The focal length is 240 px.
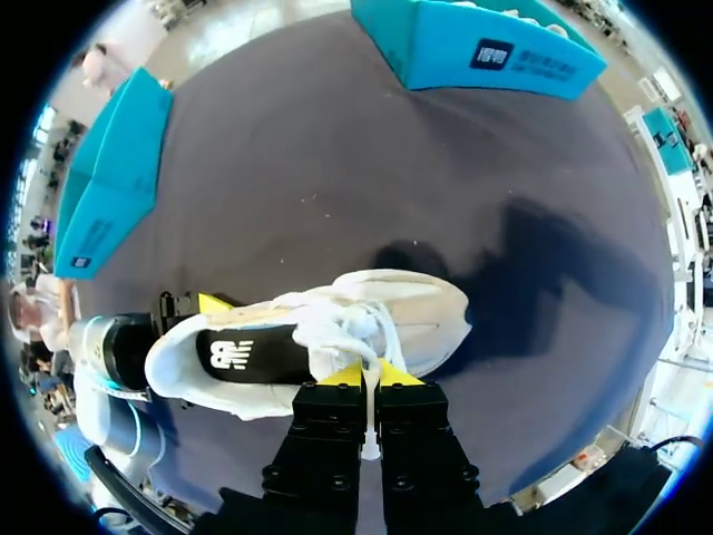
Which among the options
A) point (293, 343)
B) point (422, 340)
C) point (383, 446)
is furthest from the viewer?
point (293, 343)

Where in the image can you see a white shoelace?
(367, 418)

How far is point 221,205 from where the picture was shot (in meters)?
0.232

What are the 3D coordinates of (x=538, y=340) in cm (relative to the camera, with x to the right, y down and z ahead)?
(19.5, 7.8, 21.7)

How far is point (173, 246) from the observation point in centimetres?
23.4

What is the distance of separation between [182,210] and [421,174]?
1.026 feet

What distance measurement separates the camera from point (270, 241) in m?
0.229

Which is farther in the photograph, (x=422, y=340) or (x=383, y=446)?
(x=422, y=340)

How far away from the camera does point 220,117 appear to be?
0.779 ft

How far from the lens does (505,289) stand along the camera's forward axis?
22.1 cm

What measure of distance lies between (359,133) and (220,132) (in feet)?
0.680

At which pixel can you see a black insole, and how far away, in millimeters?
[240, 354], 189 millimeters

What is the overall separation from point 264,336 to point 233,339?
0.036 metres

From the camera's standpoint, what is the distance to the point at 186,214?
234 millimetres

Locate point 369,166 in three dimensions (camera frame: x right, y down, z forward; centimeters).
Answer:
(-0.3, -11.3, 22.8)

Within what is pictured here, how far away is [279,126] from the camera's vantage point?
0.233 m

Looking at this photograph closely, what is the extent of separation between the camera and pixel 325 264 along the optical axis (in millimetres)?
227

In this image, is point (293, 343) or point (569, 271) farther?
point (569, 271)

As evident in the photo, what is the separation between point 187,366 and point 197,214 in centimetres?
18.5
